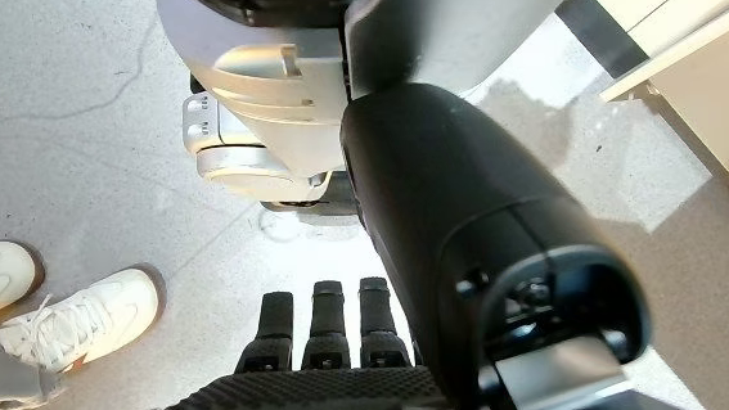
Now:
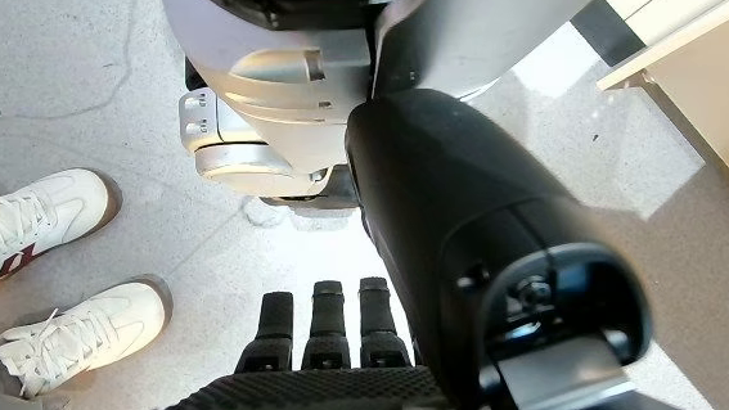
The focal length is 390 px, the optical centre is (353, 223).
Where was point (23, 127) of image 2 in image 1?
[36, 131]
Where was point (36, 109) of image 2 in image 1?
[49, 114]
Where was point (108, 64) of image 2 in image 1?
[119, 72]
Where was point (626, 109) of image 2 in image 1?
[631, 121]
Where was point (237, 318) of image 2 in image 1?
[236, 322]
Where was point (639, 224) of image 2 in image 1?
[644, 236]
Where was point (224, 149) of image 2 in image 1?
[224, 151]
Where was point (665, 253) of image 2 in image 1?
[671, 267]
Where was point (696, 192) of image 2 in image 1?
[702, 205]
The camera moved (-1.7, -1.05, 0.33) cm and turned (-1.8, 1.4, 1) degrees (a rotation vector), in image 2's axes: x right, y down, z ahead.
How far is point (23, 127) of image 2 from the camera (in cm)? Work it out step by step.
Same point in image 1: (36, 131)
Lens distortion: small
With the camera's turn undone = (36, 131) rotated by (1.8, -1.4, -1) degrees = (16, 122)
Shift in x = 16 - 23 = -7 px, too small to triangulate
Depth ≈ 72.9 cm
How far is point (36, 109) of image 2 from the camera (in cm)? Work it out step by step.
Same point in image 1: (49, 114)
Lens distortion: small
With the camera's turn undone = (49, 114) rotated by (1.8, -1.4, -1) degrees = (28, 104)
Shift in x = 28 - 36 = -8 px, too small to triangulate
Depth ≈ 73.1 cm
